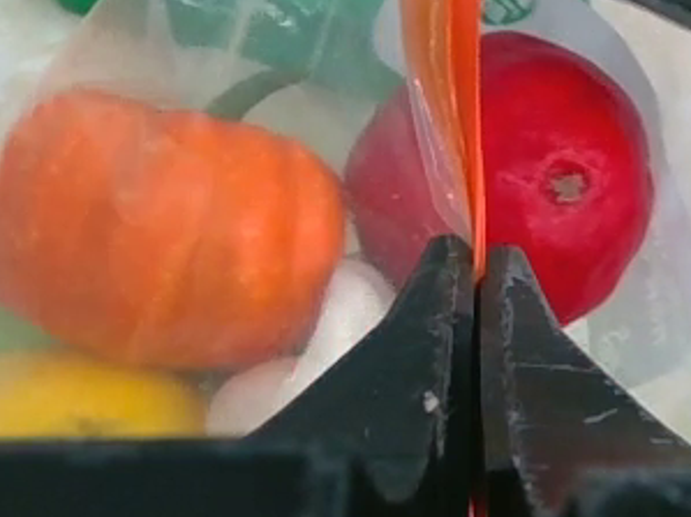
* **pixel (204, 460) depth (from camera):** 3.6cm.
* **range to pixel (608, 398):** 8.8cm.
* **pixel (437, 439) range from camera:** 8.1cm.
* **real distance pixel (608, 398) to pixel (437, 439):** 1.8cm.
* **depth reading for pixel (93, 488):** 3.6cm.
